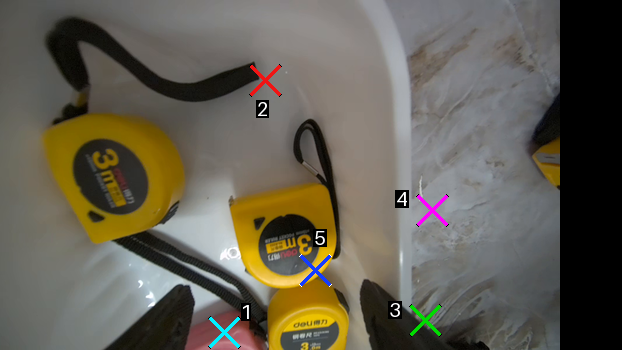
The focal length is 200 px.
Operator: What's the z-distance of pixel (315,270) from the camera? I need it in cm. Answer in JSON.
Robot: {"value_cm": 11.6}
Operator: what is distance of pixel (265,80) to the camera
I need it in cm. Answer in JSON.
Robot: {"value_cm": 11.1}
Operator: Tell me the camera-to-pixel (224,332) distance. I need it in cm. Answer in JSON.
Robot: {"value_cm": 13.6}
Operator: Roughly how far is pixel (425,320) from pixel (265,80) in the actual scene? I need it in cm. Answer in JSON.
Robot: {"value_cm": 23.1}
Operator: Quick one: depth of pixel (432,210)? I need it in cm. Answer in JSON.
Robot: {"value_cm": 14.8}
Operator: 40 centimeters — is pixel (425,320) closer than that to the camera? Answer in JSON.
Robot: {"value": true}
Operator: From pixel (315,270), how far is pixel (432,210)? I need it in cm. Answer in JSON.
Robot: {"value_cm": 10.4}
